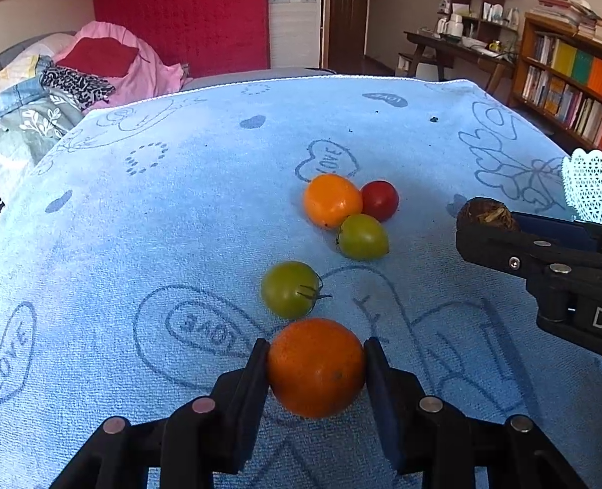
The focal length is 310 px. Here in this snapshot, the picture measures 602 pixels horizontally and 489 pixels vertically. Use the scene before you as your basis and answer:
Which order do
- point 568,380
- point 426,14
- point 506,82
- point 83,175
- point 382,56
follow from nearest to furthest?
point 568,380
point 83,175
point 506,82
point 426,14
point 382,56

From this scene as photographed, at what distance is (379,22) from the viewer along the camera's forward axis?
149.69 inches

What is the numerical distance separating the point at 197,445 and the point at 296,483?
0.070m

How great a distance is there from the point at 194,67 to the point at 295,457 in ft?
10.387

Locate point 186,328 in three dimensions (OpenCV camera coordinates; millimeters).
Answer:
(-62, 44, 153)

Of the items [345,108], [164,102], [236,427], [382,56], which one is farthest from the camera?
[382,56]

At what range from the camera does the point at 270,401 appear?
12.7 cm

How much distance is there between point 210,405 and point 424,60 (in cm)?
303.9

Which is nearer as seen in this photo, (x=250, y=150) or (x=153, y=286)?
(x=153, y=286)

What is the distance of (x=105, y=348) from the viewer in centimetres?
13.9

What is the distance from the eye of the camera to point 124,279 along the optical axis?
0.569 ft

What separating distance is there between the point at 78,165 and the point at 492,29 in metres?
2.553

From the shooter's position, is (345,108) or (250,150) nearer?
(250,150)

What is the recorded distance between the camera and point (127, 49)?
1348 millimetres

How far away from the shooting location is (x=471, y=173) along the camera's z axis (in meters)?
0.270

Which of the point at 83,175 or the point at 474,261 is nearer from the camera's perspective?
the point at 474,261

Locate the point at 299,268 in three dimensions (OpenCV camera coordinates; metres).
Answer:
(-0.001, 0.012, 0.154)

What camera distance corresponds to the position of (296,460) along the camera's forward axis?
10.7cm

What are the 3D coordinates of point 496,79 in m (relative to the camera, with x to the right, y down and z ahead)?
(1.121, -0.999, 1.351)

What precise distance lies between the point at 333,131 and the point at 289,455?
306 mm

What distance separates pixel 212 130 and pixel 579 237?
13.72 inches

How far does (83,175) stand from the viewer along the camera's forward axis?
271mm

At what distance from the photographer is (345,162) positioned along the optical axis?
275 millimetres
